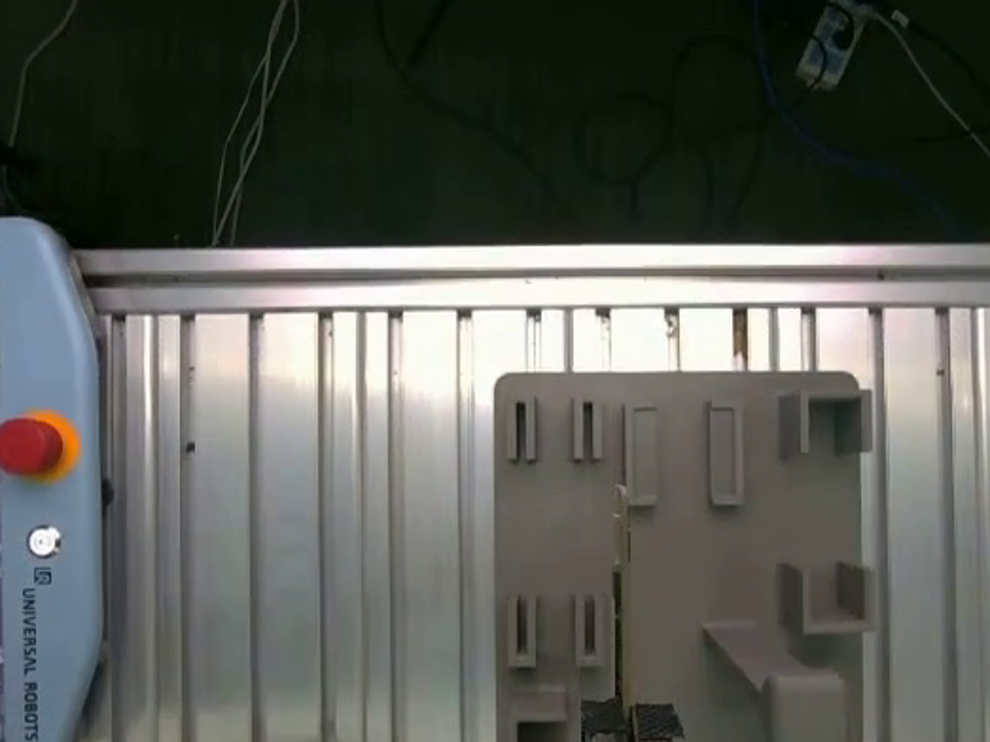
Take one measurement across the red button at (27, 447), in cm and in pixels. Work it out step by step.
Physical size ~ 2.8 cm
Opposite edges: (27, 419), (27, 474)
Apparent size = 474 - 419 = 55 px
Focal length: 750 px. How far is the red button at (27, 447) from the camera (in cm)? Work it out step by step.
Depth = focal length * physical size / apparent size = 750 * 2.8 / 55 = 38.2 cm
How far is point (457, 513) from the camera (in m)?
0.428
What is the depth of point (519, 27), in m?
1.281
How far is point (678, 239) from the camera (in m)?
1.279
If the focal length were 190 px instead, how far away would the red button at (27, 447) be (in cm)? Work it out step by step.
Depth = focal length * physical size / apparent size = 190 * 2.8 / 55 = 9.7 cm
